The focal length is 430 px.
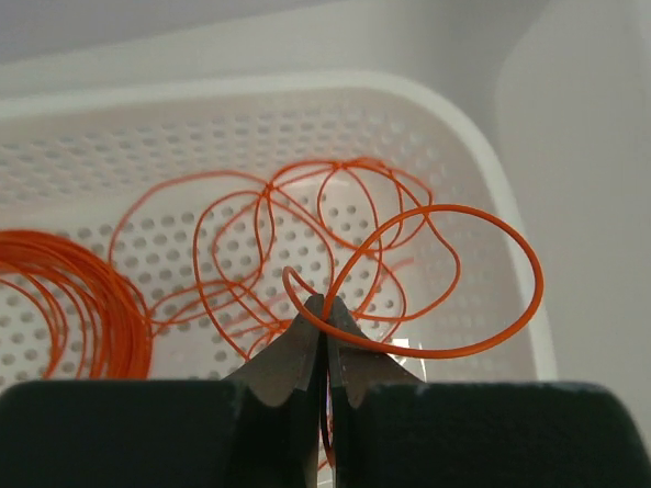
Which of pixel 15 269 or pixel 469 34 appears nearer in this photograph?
pixel 15 269

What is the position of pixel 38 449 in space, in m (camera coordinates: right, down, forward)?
(-0.021, 0.015, 0.030)

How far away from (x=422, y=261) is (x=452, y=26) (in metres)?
0.177

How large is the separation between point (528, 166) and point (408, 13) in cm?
13.8

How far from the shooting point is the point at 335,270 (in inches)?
10.53

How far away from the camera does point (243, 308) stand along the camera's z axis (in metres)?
0.257

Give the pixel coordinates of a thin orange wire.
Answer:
[469,210]

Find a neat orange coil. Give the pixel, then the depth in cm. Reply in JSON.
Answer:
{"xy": [74, 293], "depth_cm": 24.3}

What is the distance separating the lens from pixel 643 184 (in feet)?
1.024

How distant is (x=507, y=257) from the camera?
201 mm

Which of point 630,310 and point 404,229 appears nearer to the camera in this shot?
point 404,229

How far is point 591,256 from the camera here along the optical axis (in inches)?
11.68

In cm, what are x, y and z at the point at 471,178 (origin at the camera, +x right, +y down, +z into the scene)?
(7.1, -3.2, 21.1)

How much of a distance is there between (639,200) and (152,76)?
0.349 m

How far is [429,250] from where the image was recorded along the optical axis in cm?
25.6

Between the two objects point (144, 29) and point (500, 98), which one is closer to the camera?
point (144, 29)

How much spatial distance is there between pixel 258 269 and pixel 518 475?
0.783ft

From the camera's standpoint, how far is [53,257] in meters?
0.241

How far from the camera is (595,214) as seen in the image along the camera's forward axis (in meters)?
0.302
